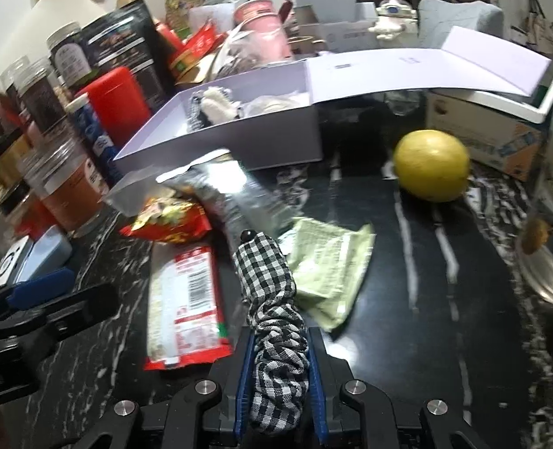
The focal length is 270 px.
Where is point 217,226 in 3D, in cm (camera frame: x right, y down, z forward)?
(-4.3, 0.1, 19.2)

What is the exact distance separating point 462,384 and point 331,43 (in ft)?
2.175

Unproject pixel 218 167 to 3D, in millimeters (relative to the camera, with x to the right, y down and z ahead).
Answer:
(-41, -42, 191)

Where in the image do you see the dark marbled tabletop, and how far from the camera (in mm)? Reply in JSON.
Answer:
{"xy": [418, 337], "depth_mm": 124}

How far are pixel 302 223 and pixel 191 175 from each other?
0.091 m

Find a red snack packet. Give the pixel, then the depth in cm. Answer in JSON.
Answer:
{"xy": [185, 306], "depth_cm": 16.1}

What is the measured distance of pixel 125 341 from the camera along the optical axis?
0.164 metres

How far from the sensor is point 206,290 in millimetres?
168

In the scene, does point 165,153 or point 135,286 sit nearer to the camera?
point 135,286

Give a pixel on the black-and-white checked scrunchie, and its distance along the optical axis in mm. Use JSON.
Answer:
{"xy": [275, 315], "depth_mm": 106}

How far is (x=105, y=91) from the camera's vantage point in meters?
0.293

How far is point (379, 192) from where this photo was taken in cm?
21.0

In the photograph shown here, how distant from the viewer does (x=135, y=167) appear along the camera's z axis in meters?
0.270

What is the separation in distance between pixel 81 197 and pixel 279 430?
0.313 metres

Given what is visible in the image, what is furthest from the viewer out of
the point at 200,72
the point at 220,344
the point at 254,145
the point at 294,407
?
the point at 200,72

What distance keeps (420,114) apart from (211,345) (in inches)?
13.81

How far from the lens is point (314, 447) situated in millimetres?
97

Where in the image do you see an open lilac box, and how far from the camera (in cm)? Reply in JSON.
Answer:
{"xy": [214, 143], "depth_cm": 24.9}

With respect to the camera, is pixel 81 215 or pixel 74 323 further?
pixel 81 215

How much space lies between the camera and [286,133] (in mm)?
239

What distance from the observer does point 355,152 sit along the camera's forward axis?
256 millimetres

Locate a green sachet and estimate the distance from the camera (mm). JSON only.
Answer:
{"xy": [330, 266], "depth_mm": 157}
